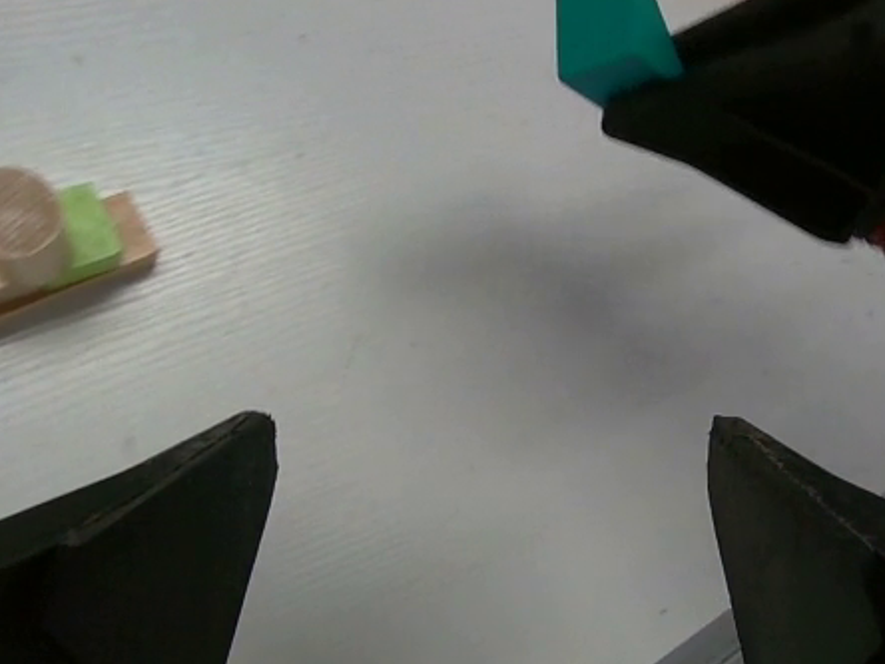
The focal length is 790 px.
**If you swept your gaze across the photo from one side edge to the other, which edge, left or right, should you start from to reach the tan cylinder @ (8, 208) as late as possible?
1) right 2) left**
1

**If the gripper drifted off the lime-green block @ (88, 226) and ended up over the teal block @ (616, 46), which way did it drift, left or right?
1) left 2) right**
2

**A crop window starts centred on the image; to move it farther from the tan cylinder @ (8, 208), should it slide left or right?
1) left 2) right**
2

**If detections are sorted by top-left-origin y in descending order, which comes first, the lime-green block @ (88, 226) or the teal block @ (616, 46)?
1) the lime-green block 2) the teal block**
1

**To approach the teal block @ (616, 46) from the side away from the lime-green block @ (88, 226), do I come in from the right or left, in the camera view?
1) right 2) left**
1

